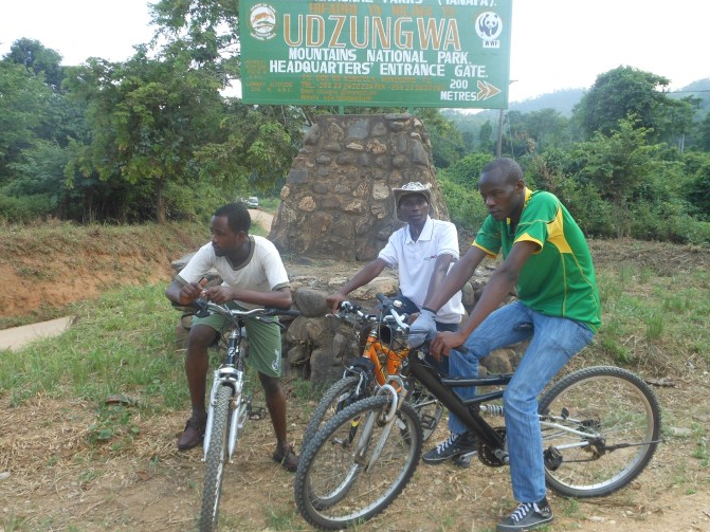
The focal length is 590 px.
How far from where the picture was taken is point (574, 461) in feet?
11.2

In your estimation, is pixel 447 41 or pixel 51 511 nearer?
pixel 51 511

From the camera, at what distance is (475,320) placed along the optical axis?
2913mm

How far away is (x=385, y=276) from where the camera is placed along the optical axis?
5.60 meters

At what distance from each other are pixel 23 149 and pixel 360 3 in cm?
1407

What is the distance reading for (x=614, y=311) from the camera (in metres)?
6.59

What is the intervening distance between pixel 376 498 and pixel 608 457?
1.47 meters

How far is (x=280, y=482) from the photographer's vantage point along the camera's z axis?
3643mm

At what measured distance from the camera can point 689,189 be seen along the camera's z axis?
21684 mm

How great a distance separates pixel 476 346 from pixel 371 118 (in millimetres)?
4385

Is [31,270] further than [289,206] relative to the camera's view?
Yes

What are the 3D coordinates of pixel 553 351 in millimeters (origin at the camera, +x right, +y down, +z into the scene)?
(1013, 436, 2988)

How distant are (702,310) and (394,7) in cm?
504

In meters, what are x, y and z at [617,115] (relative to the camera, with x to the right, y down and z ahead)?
(13.83, -7.92, 30.63)

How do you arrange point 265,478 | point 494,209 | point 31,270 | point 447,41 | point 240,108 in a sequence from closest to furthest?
point 494,209 → point 265,478 → point 447,41 → point 31,270 → point 240,108

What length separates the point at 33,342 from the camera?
25.7ft

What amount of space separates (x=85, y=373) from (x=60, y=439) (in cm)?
137

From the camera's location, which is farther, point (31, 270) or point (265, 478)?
point (31, 270)

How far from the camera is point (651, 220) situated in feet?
49.9

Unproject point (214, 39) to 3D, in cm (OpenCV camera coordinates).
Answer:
(-376, -606, 1573)

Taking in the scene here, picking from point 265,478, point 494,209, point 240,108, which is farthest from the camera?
point 240,108

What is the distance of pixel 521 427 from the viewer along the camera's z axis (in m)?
2.91

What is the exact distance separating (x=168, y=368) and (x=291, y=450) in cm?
223
